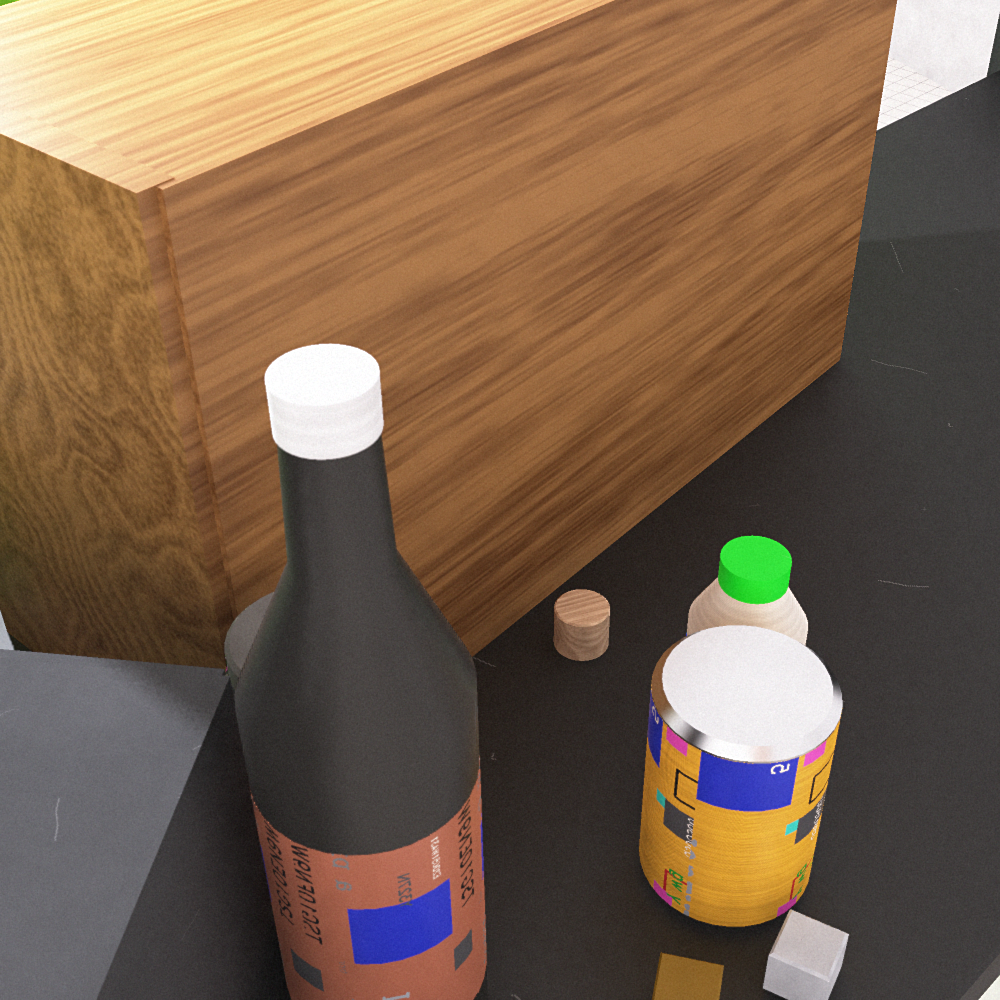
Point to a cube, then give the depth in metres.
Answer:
[805, 959], 0.536 metres

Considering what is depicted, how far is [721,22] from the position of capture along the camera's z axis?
652 mm

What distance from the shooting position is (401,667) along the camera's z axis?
1.311ft

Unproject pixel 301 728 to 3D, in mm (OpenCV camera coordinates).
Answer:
(-58, 67, 401)

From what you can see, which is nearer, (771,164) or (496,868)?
(496,868)

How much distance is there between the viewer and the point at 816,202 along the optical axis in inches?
31.76

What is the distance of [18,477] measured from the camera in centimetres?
61.4

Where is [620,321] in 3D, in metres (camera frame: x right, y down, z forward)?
(0.060, -0.089, 0.689)

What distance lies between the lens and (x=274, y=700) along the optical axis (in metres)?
0.404

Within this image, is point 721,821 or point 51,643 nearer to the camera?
point 721,821

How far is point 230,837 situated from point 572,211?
312mm

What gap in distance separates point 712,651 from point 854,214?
0.409 metres

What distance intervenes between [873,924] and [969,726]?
132 millimetres

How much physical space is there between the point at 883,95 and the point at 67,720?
3.536 metres

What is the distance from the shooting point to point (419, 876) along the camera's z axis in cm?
43.8

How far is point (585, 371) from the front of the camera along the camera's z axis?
2.237 feet

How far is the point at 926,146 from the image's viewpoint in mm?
1207

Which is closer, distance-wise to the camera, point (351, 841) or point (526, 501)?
point (351, 841)

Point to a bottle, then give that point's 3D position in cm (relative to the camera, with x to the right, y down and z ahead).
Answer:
(359, 719), at (-4.1, 6.4, 39.8)
